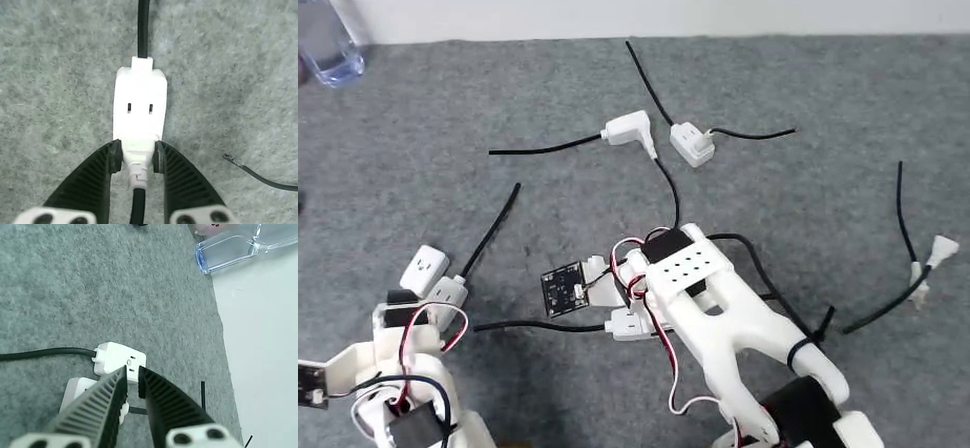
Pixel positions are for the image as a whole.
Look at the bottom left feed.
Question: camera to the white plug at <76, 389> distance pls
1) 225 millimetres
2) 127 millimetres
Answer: 2

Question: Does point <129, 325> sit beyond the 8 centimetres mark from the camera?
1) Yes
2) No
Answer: 1

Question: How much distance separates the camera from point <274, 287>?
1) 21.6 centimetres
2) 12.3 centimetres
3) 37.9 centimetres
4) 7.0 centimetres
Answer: 3

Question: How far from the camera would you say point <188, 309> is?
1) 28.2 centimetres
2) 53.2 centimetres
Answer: 1

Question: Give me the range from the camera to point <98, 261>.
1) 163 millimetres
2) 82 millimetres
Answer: 1

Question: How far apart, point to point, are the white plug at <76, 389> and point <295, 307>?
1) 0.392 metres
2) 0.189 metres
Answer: 1

